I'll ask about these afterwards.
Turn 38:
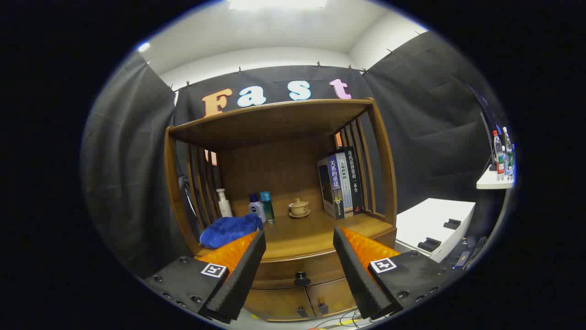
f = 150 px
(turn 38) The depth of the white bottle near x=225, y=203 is 53.7 cm.
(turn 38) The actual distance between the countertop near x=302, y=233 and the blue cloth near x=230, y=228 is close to 22.6 cm.
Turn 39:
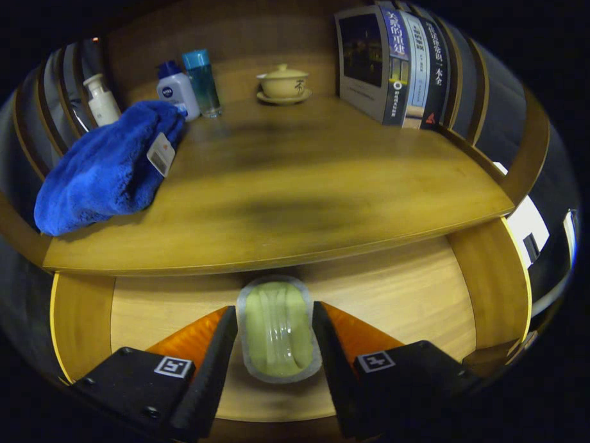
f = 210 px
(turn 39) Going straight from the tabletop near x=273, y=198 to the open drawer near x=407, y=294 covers 20.8 cm.
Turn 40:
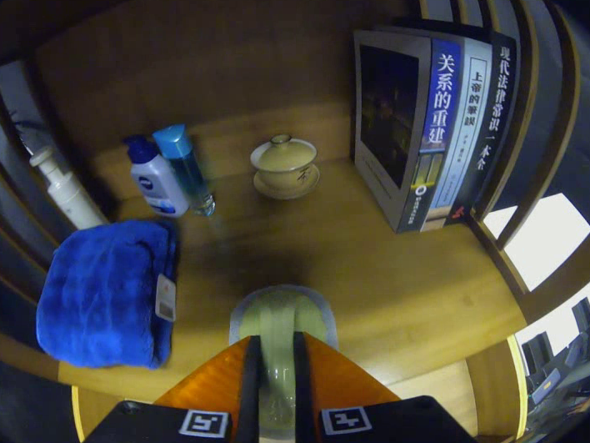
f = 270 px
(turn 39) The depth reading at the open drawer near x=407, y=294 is 21.7 cm.
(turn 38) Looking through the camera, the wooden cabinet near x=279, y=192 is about 67.8 cm away.
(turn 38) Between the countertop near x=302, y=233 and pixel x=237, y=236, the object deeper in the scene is the countertop near x=302, y=233.
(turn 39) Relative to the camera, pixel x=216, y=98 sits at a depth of 26.3 cm.
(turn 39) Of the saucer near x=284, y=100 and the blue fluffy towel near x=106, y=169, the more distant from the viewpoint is the saucer.
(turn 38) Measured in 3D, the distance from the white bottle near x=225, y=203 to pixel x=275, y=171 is 27.9 cm.
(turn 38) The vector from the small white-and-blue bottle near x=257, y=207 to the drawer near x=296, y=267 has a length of 33.7 cm.
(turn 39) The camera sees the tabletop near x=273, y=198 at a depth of 15.1 cm.
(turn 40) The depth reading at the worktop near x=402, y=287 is 26.5 cm.
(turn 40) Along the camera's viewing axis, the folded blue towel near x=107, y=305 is 20.4 cm out.
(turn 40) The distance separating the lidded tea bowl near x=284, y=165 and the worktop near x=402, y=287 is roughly 21.5 cm.
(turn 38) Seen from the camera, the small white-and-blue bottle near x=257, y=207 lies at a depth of 57.5 cm.
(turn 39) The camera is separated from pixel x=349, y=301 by 21.6 cm.
